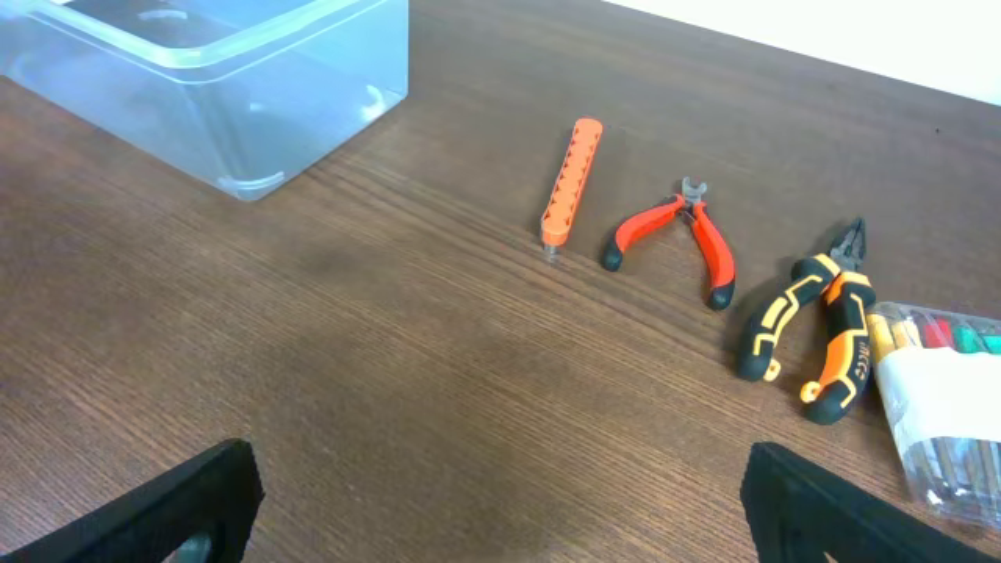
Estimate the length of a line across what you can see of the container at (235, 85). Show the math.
Physical size ≈ 24.8 cm
Opposite edges: (52, 100), (399, 100)
Apparent size = 399 - 52 = 347 px
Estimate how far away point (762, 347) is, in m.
0.24
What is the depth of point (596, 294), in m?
0.28
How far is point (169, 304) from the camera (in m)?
0.26
